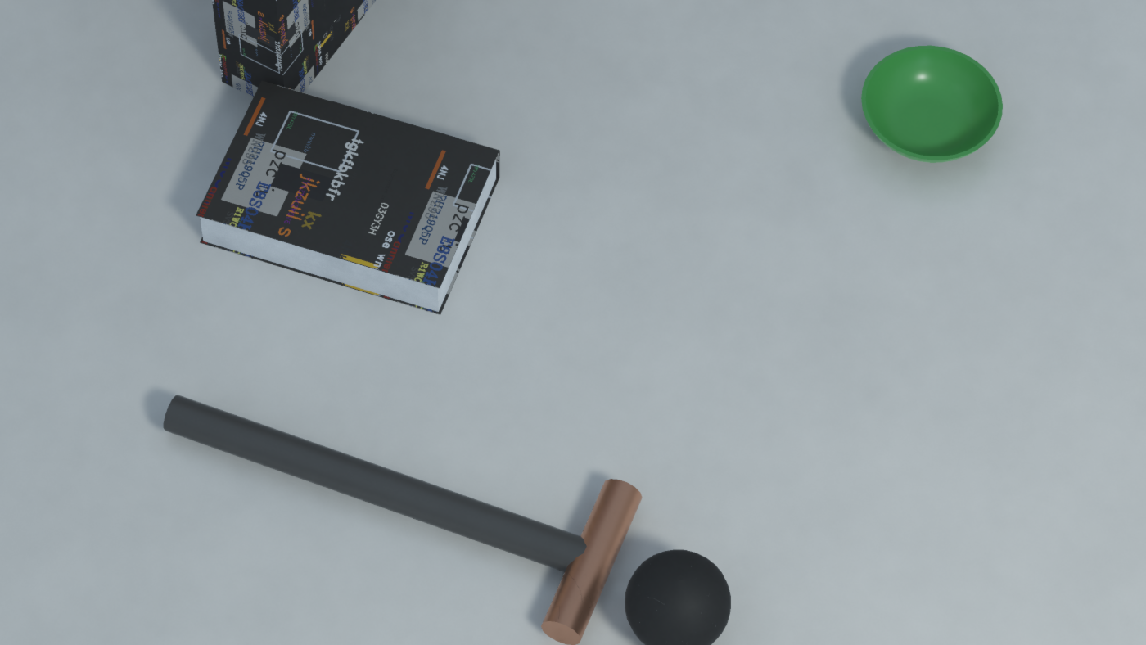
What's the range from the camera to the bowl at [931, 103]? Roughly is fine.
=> 2.2 metres.
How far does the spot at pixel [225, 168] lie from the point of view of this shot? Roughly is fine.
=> 2.2 metres.
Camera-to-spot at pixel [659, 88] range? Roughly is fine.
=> 2.3 metres.
